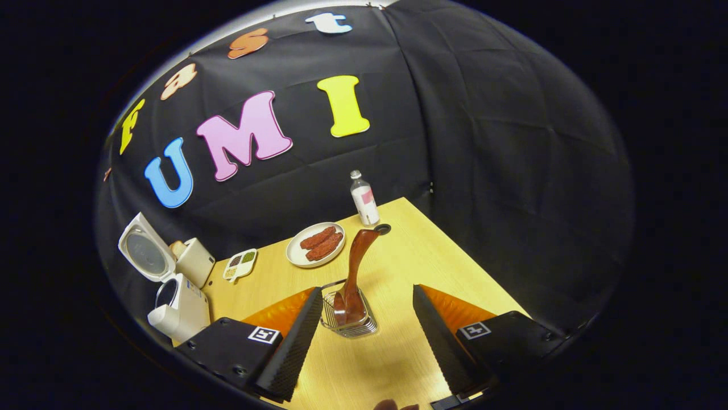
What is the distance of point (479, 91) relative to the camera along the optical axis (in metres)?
0.427

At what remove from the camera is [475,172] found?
0.624 metres

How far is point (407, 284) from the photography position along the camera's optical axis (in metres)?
0.339

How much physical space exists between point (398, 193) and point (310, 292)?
0.745 metres

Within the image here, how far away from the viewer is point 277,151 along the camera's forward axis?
59.5cm

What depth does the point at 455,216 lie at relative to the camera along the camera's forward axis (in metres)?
0.797

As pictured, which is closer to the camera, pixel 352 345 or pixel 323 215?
pixel 352 345

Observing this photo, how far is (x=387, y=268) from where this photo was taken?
0.395m

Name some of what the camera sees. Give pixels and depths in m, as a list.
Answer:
- wood table [443,250]: 0.390 m

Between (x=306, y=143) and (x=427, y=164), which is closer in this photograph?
(x=306, y=143)

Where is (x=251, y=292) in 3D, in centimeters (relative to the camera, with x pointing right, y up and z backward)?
(-33.5, -27.9, -40.7)

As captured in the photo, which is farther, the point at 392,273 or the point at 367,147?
the point at 367,147

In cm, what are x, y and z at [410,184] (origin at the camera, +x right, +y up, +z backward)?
(21.7, 13.1, -83.1)

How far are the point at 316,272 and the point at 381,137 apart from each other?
618 mm

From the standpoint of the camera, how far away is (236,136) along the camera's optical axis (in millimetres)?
509

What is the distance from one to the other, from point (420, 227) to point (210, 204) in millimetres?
824

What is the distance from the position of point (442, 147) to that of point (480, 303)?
0.705 metres

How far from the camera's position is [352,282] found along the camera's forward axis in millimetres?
255
